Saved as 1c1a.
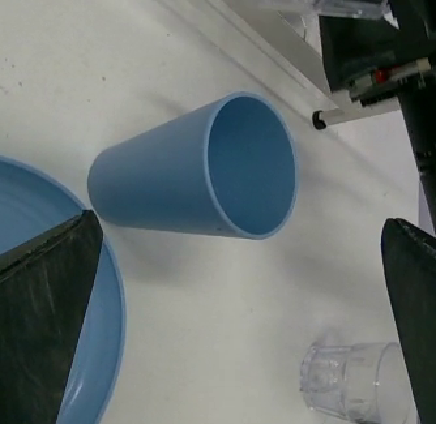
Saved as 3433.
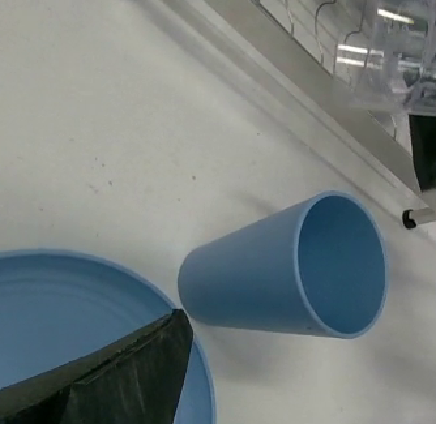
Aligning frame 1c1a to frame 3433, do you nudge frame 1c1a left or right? Right
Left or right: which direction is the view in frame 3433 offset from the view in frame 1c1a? Left
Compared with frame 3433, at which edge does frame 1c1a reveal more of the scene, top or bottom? Bottom
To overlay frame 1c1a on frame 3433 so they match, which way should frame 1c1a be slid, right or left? Right
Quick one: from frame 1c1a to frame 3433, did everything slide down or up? Down
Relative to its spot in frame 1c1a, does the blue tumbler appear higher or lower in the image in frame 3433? Lower
